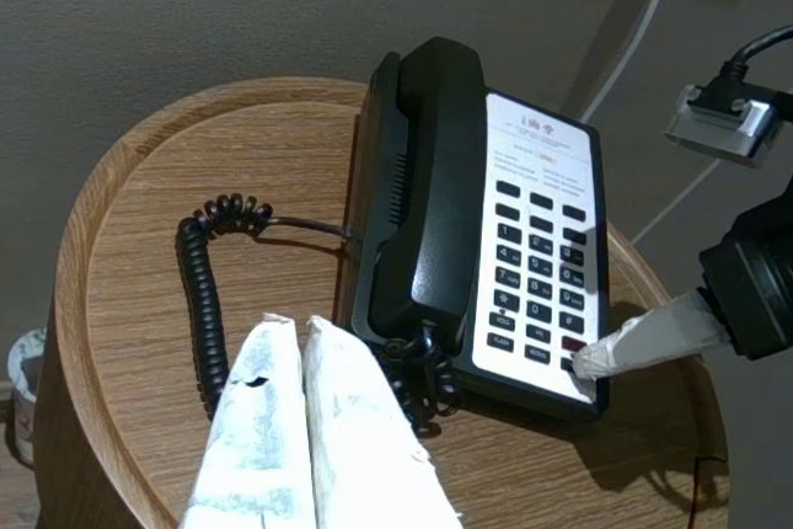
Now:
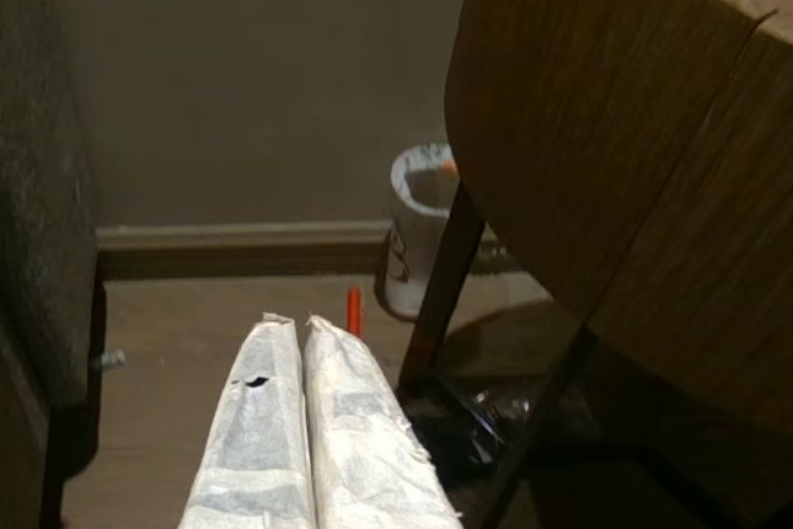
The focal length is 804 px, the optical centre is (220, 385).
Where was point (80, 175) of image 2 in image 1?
out of view
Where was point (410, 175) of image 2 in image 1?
[25, 362]
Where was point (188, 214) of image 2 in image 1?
out of view
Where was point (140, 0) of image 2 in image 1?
out of view
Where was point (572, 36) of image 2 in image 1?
out of view
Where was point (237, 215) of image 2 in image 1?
out of view
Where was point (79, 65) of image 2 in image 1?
out of view
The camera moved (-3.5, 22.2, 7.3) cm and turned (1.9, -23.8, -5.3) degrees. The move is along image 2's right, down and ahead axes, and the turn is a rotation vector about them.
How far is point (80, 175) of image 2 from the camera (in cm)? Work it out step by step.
In image 1: out of view, so can't triangulate
Depth by eye ~ 78.4 cm
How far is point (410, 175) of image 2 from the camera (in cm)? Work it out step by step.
In image 1: (25, 362)
Lens distortion: small
With the camera's turn undone = (25, 362) rotated by (-1.9, 23.8, 5.3) degrees = (365, 387)
Parallax in y = 387 - 175 = 212 px
Pixels from centre = 387 - 385 = 2 px
Depth = (focal length * move down - pixels from centre * move ahead) / parallax = (804 * 22.2 - 2 * 7.3) / 212 = (17848.8 - 14.6) / 212 = 17834.2 / 212 = 84.1 cm
